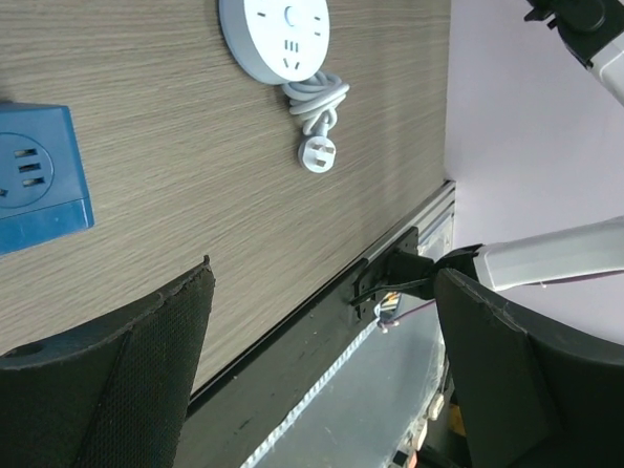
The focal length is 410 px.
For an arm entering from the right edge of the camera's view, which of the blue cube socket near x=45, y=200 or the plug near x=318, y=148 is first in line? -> the plug
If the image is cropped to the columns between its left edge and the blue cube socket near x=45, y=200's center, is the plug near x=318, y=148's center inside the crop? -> no
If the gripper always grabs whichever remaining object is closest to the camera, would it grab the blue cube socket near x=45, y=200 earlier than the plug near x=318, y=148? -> yes
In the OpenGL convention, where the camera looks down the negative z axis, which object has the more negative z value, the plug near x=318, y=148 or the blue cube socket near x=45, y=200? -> the plug
